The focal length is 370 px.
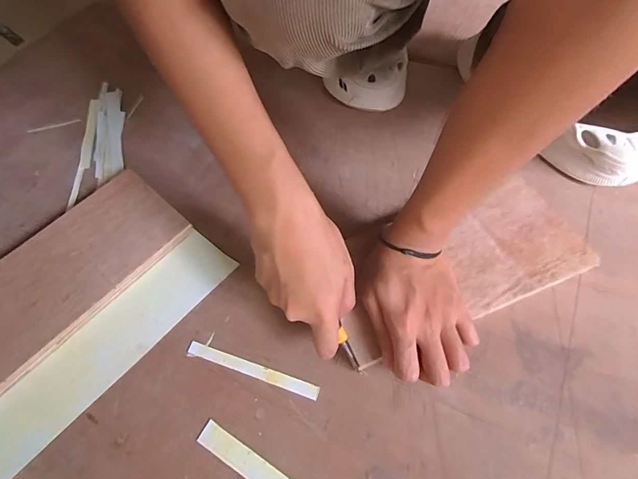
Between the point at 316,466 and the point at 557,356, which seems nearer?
the point at 316,466

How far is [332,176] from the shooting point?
1.515 feet

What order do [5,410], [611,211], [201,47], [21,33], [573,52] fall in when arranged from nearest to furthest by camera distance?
[573,52]
[201,47]
[5,410]
[611,211]
[21,33]

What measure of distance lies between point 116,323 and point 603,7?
422 millimetres

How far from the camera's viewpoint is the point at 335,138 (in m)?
0.491

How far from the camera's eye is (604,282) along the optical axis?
413mm

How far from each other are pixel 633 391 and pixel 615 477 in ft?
0.242

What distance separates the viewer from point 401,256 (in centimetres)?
35.2

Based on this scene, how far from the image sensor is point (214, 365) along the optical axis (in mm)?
351

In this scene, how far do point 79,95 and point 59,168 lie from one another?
0.143m

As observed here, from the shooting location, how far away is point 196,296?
0.384m

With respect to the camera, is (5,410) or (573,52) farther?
(5,410)

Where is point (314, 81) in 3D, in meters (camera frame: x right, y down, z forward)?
(-0.009, -0.235, 0.540)

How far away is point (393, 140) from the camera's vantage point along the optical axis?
1.632ft

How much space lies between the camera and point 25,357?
32.2cm

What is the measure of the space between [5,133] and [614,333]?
0.757m

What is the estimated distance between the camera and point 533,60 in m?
0.201

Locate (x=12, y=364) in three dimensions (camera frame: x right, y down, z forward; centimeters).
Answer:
(-28.0, 11.3, 31.7)

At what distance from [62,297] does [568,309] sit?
49.5 centimetres

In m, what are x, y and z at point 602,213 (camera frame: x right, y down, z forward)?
(0.307, -0.032, 0.452)

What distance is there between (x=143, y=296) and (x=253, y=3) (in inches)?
11.85

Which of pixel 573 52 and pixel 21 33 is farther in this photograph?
pixel 21 33

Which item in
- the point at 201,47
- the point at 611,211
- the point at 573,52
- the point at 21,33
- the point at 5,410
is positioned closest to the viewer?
the point at 573,52
